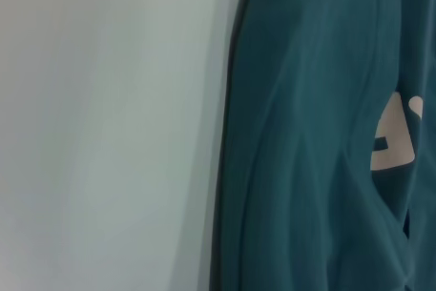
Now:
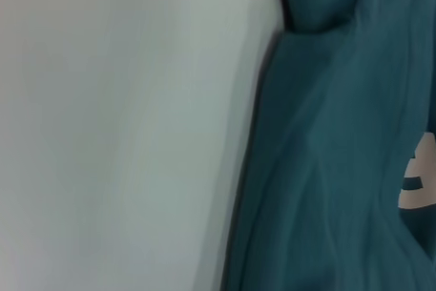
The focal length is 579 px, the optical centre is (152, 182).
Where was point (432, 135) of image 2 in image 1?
[398, 94]
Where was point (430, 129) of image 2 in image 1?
[398, 88]
